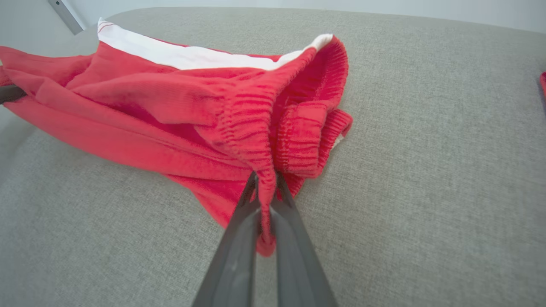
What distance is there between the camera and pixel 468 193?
10.7cm

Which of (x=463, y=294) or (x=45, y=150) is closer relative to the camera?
(x=463, y=294)

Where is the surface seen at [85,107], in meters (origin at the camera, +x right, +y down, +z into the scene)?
(-0.122, -0.030, 0.133)

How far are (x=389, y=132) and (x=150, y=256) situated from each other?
0.164 meters

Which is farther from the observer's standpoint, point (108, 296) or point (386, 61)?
point (386, 61)

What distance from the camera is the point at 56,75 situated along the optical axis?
188 mm

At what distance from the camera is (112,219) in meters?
0.135

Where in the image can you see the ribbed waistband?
[299,140]

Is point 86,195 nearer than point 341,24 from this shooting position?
Yes

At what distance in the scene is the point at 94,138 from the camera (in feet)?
0.470

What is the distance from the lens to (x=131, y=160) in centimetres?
13.8

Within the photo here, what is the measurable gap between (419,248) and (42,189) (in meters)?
0.267

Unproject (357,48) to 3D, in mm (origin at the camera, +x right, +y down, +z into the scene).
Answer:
(80, -97, 193)

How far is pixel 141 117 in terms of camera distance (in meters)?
0.134

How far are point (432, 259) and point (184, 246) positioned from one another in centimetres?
12.8

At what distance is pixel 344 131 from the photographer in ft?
0.451

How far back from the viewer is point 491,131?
0.125 m

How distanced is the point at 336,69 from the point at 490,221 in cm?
11.5
